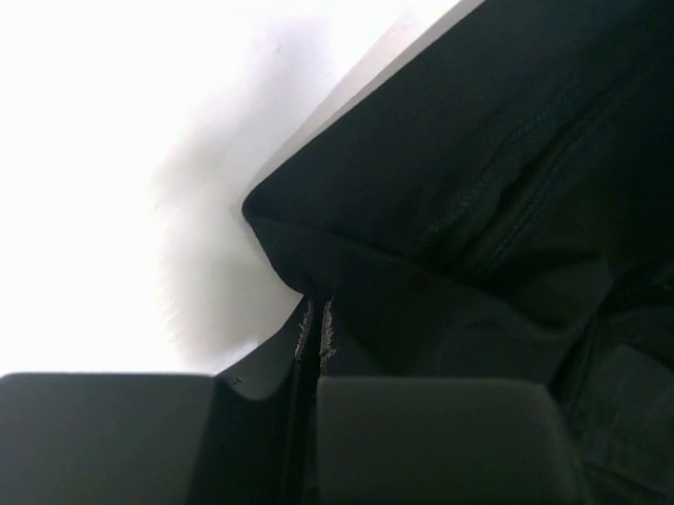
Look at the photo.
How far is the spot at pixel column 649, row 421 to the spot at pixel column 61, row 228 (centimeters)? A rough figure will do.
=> 28 centimeters
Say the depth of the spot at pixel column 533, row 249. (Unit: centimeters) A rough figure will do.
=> 18 centimeters
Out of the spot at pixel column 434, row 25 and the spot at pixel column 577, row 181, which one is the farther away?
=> the spot at pixel column 577, row 181
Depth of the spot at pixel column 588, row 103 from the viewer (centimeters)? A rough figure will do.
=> 17 centimeters
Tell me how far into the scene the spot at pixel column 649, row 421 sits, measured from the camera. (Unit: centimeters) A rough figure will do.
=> 22 centimeters
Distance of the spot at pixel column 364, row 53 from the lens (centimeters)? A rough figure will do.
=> 13 centimeters
